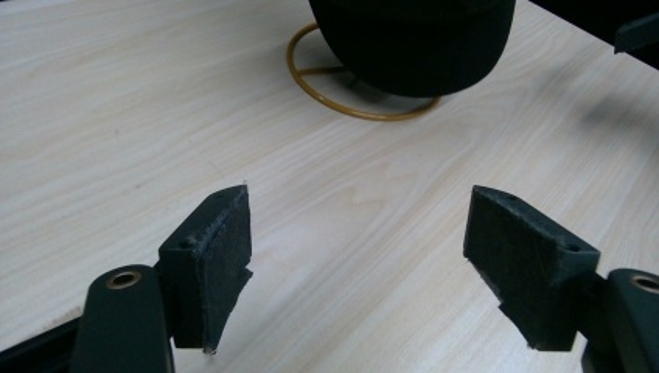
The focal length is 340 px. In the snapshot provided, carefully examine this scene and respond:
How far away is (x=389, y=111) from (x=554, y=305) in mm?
256

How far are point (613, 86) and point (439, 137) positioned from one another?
0.27 m

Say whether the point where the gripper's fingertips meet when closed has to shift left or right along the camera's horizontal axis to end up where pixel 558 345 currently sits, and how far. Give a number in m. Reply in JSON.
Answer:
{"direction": "right", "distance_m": 0.040}

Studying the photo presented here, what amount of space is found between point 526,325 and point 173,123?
257 millimetres

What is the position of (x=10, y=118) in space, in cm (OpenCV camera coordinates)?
(-22.5, -4.8, 23.6)

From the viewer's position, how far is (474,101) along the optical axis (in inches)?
13.36

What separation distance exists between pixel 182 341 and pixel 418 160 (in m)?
0.24

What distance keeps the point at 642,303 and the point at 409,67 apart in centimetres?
22.8

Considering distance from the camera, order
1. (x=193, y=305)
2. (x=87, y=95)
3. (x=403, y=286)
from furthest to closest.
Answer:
1. (x=87, y=95)
2. (x=403, y=286)
3. (x=193, y=305)

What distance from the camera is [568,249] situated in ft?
0.22

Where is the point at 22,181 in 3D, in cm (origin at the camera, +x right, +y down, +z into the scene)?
(-19.3, -0.4, 21.0)

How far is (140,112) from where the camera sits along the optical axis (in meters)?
0.26

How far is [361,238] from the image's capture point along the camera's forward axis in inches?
8.91

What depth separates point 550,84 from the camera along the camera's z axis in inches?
15.00

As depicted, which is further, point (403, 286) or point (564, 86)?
point (564, 86)

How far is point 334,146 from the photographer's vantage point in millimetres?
271

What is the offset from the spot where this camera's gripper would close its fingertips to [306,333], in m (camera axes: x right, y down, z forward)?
(-0.022, 0.073, 0.072)

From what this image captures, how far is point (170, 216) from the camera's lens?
0.21 metres

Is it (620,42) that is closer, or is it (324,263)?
(324,263)

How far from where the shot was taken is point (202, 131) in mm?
258

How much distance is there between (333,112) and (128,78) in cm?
17.3

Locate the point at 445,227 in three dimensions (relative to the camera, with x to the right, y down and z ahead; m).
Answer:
(0.083, 0.029, 0.243)

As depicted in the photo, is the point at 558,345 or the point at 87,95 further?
the point at 87,95

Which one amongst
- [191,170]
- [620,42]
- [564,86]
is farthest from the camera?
[564,86]

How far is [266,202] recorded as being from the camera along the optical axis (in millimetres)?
230

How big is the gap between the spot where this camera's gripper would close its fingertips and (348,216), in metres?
0.12

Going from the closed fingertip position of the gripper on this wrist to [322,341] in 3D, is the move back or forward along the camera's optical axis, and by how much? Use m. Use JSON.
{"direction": "forward", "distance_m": 0.071}
